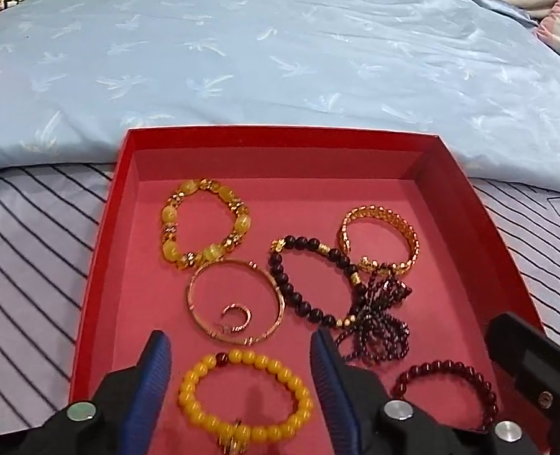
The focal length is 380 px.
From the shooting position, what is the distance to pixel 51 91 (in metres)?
0.28

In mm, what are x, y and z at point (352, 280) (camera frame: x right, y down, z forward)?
(46, 33, 236)

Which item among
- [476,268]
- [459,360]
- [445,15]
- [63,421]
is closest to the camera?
[63,421]

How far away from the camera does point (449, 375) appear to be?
0.658 ft

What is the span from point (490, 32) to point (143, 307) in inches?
32.10

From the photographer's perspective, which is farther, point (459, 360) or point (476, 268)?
point (476, 268)

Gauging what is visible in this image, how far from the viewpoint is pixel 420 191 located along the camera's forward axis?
11.98 inches

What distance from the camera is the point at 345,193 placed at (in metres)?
0.29

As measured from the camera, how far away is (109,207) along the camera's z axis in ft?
0.65

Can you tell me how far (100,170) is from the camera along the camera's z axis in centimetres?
28.0

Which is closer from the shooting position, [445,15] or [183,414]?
[183,414]

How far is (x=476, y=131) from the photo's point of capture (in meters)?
0.33

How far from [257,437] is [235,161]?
191 millimetres

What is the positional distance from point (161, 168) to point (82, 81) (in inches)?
5.20

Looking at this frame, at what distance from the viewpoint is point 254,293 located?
226mm

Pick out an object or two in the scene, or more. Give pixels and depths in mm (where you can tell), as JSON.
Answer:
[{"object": "yellow bead bracelet", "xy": [246, 403]}, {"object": "striped sheet", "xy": [9, 332], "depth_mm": 182}, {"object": "amber bracelet", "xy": [204, 232]}, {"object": "dark bead strand", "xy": [361, 296]}, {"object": "thin gold bangle", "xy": [235, 301]}, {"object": "gold chain bracelet", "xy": [378, 238]}]

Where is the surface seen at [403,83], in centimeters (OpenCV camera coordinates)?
(13.2, -15.0, 36.7)

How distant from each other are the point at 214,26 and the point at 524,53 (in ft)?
2.04
